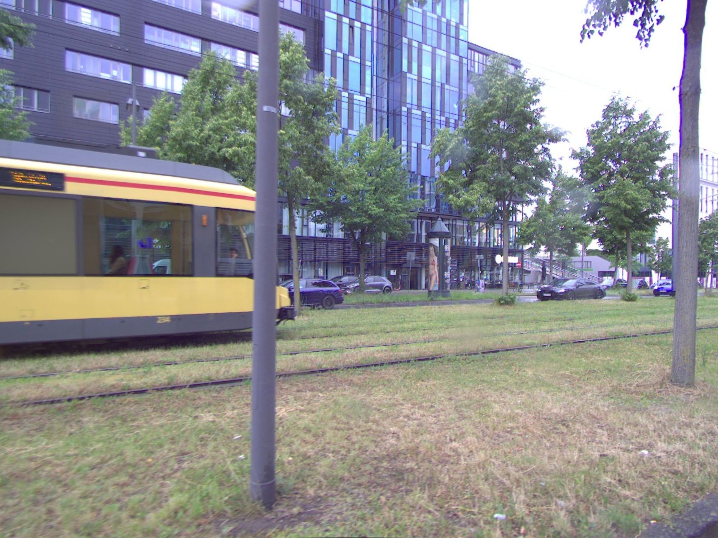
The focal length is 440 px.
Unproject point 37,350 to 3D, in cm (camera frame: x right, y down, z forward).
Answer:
(-524, 127, 710)

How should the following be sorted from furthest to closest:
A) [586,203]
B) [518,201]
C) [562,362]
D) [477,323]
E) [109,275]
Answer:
[586,203] > [518,201] > [477,323] > [109,275] > [562,362]

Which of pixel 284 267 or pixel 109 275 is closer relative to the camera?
pixel 109 275

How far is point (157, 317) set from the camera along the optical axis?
24.8 ft

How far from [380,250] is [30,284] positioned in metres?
41.6

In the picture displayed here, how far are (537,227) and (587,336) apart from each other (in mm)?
31804

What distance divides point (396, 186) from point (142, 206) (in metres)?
22.3

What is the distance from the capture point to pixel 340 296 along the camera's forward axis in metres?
21.4

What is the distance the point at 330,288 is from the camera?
68.5 ft

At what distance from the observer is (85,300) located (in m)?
7.03

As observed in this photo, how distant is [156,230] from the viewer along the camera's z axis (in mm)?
7562

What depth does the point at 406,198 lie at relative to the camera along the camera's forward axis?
97.0 feet

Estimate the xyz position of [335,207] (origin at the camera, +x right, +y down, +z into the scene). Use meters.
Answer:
(-1.61, -4.00, 29.96)

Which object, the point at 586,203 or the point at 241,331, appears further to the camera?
the point at 586,203

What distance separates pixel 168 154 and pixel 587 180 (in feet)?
79.2

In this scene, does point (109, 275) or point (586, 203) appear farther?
point (586, 203)

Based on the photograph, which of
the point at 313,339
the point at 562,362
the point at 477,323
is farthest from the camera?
the point at 477,323

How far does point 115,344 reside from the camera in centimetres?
750

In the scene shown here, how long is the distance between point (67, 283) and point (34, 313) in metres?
0.60

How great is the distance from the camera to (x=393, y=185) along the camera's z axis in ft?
94.4

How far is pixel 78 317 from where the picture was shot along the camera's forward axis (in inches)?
276

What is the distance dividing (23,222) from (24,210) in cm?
18

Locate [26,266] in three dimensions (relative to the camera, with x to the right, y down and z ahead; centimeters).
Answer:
(-506, -3, 665)
